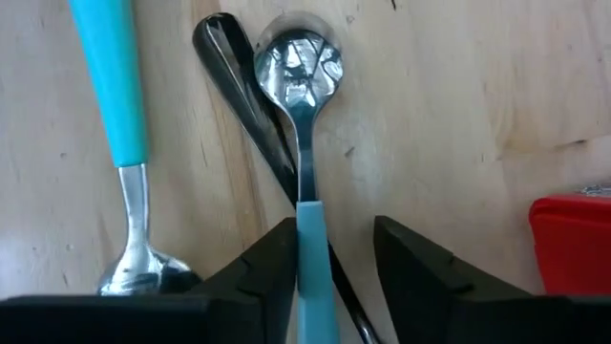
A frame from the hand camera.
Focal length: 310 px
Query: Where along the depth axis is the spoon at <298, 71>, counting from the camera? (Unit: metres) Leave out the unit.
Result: 0.092
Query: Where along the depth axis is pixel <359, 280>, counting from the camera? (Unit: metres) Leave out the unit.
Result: 0.105
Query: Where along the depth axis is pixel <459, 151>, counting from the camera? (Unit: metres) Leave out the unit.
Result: 0.106
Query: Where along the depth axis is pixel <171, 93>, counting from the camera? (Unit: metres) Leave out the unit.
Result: 0.104
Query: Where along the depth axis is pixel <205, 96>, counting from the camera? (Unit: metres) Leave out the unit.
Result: 0.104
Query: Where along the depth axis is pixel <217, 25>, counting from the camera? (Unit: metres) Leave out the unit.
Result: 0.097
